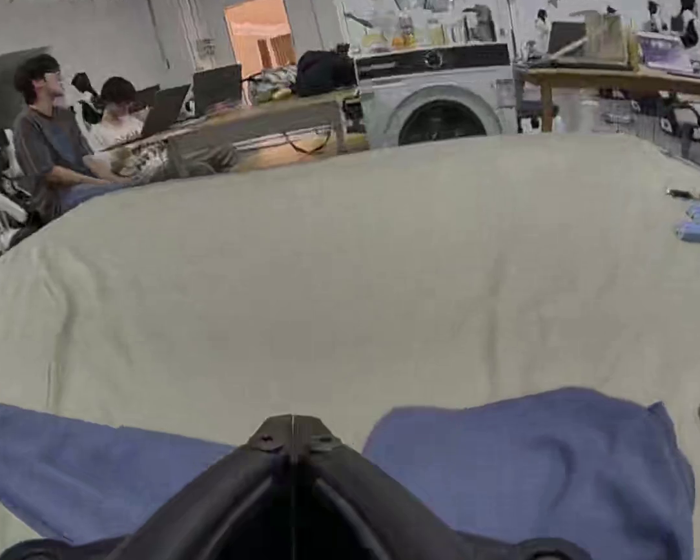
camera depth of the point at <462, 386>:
0.289 m
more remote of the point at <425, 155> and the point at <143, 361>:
the point at <425, 155>
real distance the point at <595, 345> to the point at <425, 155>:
0.734 m
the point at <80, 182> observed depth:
1.379 m
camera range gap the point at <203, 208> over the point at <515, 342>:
0.486 m
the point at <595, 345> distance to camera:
0.295 m
